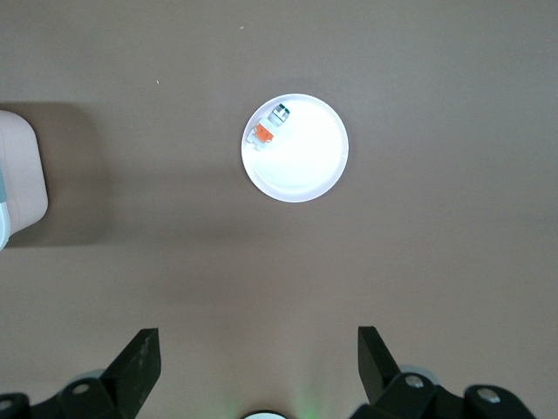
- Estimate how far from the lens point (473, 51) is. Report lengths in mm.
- 565 millimeters
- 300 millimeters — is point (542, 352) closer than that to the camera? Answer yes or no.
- no
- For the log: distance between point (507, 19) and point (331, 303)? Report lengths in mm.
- 582 millimeters
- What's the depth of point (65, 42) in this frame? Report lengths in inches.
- 21.8 inches
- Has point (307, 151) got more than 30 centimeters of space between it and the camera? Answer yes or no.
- yes
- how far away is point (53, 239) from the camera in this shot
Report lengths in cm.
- 63.1 centimeters
